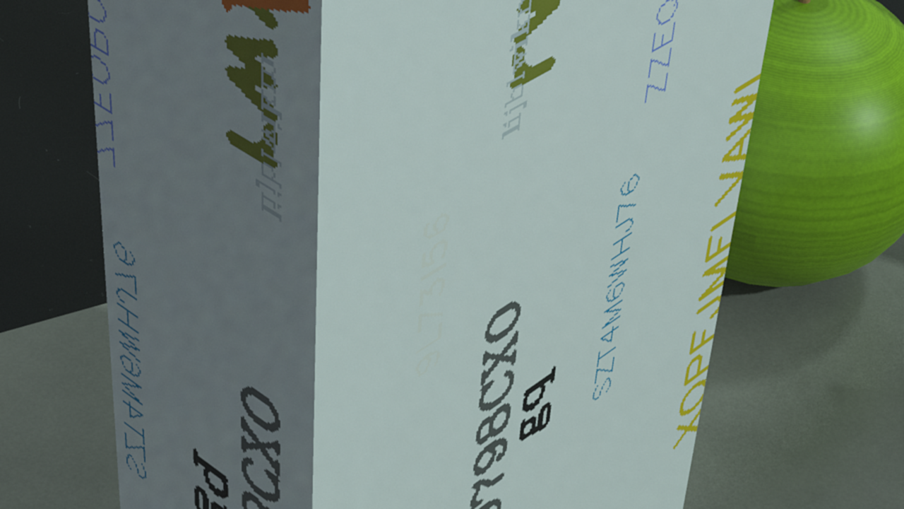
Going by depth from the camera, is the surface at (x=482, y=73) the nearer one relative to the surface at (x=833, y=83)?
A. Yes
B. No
A.
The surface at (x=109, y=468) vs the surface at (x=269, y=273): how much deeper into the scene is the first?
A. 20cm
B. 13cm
B.
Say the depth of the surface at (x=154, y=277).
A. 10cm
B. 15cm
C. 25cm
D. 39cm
C.
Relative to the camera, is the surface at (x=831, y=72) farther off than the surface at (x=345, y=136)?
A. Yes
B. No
A.
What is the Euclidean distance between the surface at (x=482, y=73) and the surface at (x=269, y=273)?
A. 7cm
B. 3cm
B.
